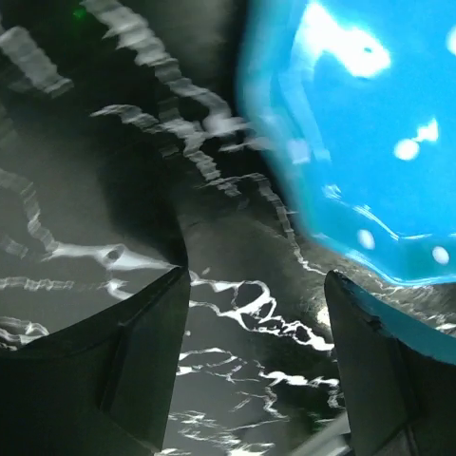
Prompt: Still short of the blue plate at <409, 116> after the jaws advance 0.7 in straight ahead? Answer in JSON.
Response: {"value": true}

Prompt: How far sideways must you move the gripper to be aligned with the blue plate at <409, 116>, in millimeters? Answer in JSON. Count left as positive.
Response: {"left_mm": -55}

